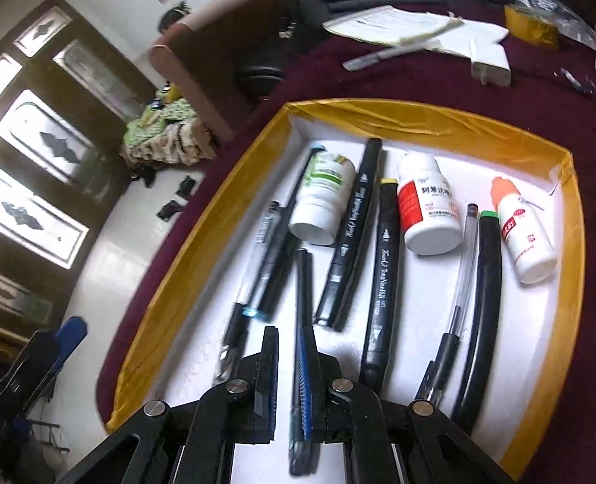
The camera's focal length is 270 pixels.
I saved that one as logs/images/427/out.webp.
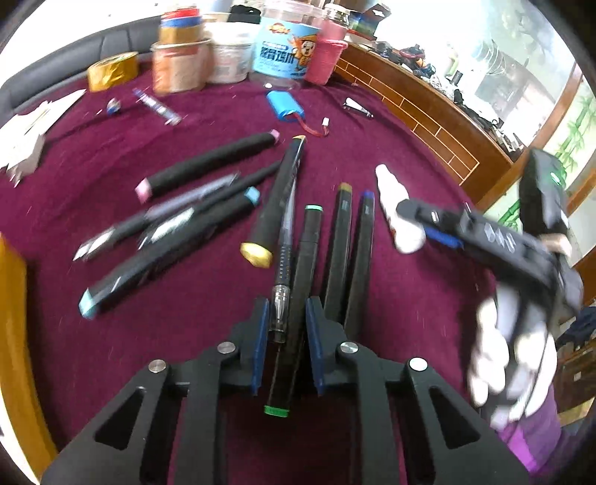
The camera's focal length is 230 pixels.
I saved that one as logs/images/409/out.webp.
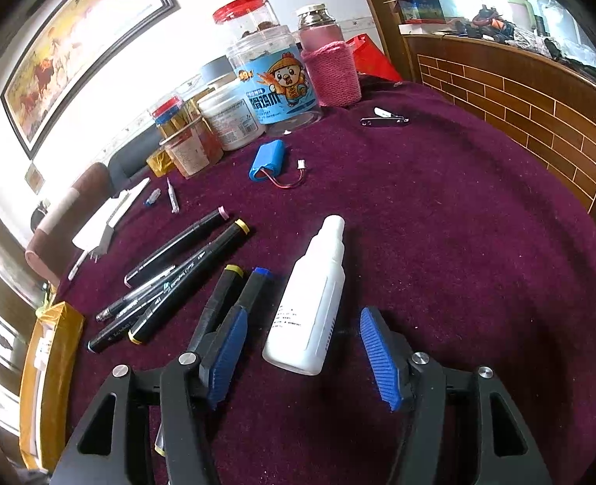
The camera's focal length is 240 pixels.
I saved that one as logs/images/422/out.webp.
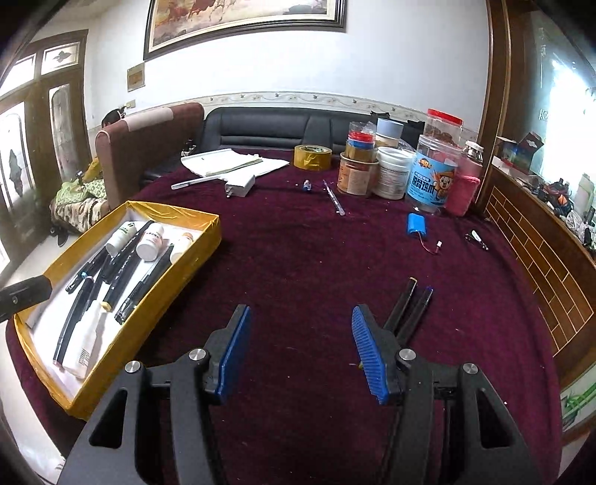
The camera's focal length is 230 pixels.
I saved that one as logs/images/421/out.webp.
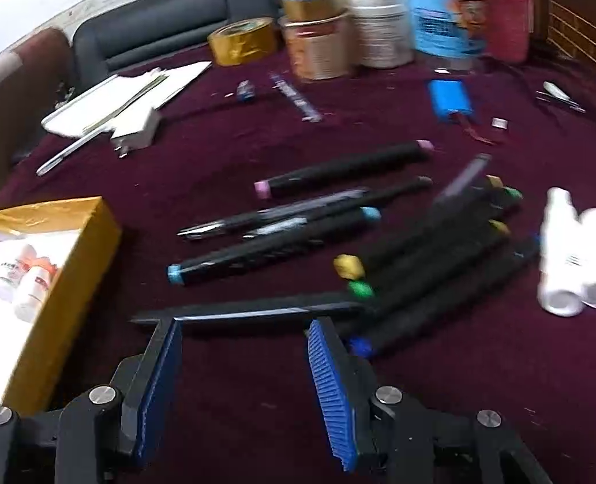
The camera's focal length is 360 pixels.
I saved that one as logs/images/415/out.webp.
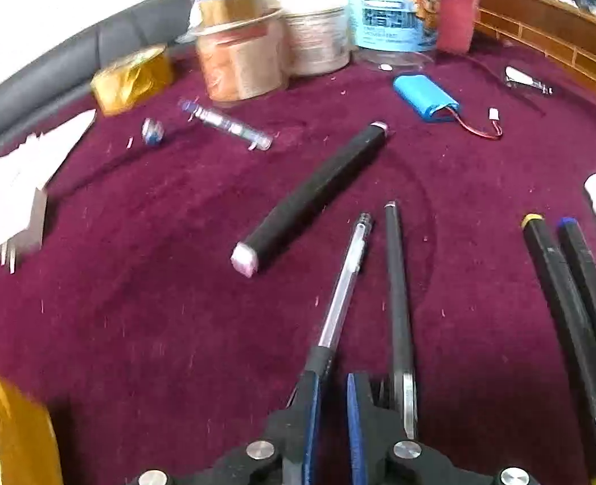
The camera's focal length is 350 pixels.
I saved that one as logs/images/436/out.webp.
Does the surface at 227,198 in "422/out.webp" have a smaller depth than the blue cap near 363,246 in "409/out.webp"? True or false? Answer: False.
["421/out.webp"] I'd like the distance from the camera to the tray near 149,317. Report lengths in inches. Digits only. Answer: 7.5
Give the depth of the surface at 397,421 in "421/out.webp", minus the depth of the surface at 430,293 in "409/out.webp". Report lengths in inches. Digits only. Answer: -5.2
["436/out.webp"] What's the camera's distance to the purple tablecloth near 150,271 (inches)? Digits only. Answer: 7.5
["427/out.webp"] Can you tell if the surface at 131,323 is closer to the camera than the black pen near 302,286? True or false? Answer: False.
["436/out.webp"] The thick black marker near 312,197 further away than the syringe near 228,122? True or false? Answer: False.
